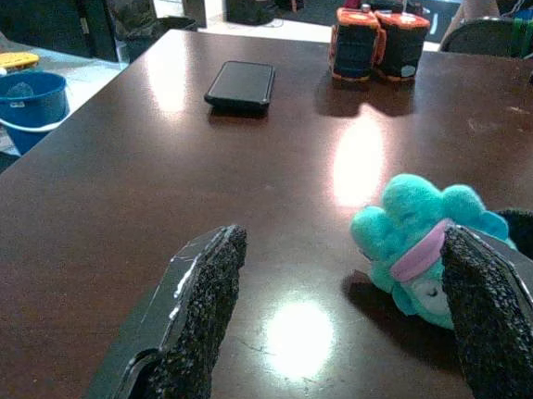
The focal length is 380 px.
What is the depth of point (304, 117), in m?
0.437
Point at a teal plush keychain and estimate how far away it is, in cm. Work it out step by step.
Location: (400, 236)
Endpoints: (385, 291), (476, 193)
Size in pixels = √((476 − 385)² + (291 − 193)²) = 134 px
True size ≈ 7.8 cm
Distance from the camera = focal length × true size / size in pixels = 380 × 7.8 / 134 = 22.1 cm
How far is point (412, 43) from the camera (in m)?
0.541
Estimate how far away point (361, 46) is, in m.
0.524
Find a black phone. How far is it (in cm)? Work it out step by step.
Location: (242, 86)
Endpoints: (212, 82), (271, 88)
Size in pixels = √((271 − 212)² + (88 − 82)²) = 59 px
True size ≈ 7.3 cm
Distance from the camera = focal length × true size / size in pixels = 380 × 7.3 / 59 = 47.0 cm
